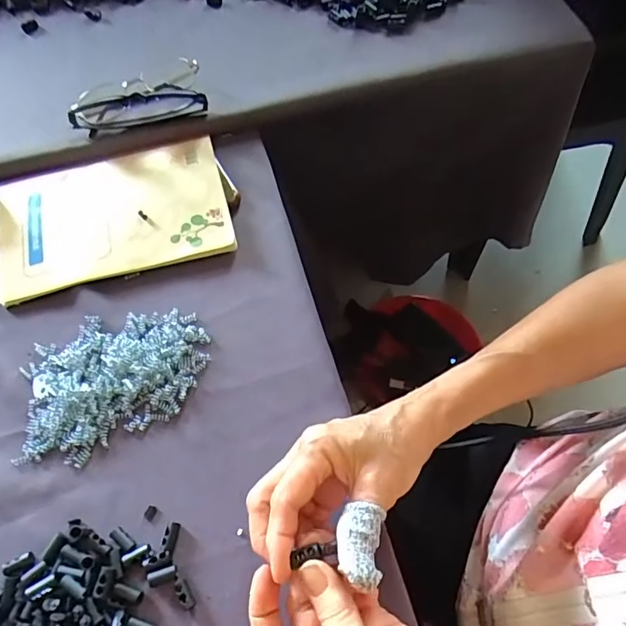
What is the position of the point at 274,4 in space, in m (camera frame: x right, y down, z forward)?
(-0.046, -0.360, 0.585)

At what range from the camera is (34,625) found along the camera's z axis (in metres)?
0.29

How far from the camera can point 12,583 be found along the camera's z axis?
1.015 feet

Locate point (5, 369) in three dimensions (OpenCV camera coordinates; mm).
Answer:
(-250, 46, 389)

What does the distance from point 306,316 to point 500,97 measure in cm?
34.2

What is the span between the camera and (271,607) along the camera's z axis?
26.4 centimetres

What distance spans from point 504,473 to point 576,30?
462 mm

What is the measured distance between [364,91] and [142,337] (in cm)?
32.2

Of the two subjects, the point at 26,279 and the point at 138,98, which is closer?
the point at 26,279

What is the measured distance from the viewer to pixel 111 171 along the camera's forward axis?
47.4cm

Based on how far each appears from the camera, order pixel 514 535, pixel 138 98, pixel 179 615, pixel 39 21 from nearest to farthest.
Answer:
pixel 179 615 → pixel 514 535 → pixel 138 98 → pixel 39 21

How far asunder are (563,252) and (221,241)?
0.87 meters

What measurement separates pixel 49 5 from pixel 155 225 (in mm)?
380

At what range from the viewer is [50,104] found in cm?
50.7

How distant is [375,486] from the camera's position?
10.57 inches

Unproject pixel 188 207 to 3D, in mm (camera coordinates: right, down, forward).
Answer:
(-115, -96, 449)

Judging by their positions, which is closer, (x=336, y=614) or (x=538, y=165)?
(x=336, y=614)

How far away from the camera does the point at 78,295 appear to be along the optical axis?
1.368 feet

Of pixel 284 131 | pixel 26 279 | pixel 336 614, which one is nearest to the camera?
pixel 336 614

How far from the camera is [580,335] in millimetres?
335

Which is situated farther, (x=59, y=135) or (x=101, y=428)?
(x=59, y=135)

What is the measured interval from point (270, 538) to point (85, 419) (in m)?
0.18

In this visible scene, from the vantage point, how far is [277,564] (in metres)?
0.26
